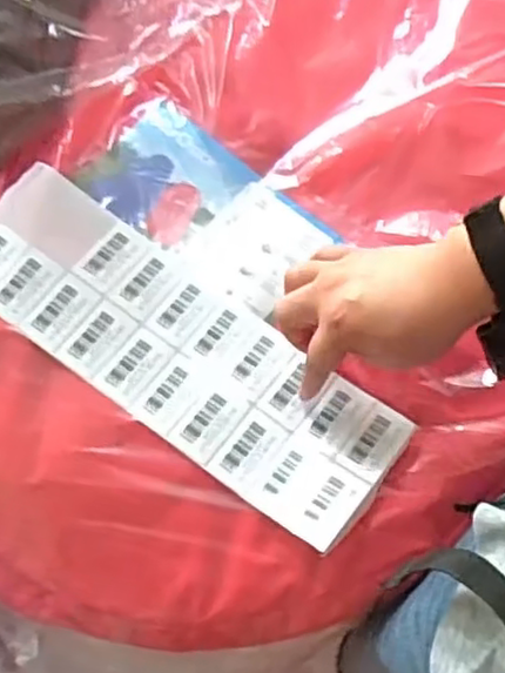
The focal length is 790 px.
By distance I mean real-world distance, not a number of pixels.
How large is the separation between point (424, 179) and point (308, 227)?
8.8 centimetres

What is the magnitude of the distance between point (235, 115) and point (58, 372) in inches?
8.94

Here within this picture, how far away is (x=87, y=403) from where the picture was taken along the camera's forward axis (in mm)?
520

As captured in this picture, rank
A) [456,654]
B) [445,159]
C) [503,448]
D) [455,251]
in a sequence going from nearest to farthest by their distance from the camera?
1. [456,654]
2. [455,251]
3. [503,448]
4. [445,159]

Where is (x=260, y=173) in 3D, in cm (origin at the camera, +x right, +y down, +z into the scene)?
(0.7, -11.7, 58.2)

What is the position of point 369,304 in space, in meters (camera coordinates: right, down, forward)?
(0.066, -0.017, 0.440)

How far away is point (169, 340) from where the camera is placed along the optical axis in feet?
1.756

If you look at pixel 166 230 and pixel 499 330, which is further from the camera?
pixel 166 230

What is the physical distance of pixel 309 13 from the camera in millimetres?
603

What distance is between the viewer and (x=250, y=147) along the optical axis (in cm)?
58.5

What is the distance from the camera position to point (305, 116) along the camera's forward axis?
59.3 cm

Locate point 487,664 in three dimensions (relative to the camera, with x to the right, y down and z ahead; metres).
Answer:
(0.103, 0.144, 0.328)

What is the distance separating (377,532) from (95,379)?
0.679 feet

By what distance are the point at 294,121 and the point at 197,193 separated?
8.9 cm

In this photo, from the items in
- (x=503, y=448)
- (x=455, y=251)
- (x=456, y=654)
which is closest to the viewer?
(x=456, y=654)

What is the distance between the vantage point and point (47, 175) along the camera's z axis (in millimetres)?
577

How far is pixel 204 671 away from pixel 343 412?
0.204m

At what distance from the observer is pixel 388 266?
1.479 feet

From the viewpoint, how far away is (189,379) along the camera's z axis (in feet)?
1.716

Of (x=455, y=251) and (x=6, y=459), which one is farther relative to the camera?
(x=6, y=459)

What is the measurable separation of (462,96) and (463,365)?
0.642 ft

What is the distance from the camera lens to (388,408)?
509 mm

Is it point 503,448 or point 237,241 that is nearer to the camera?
point 503,448
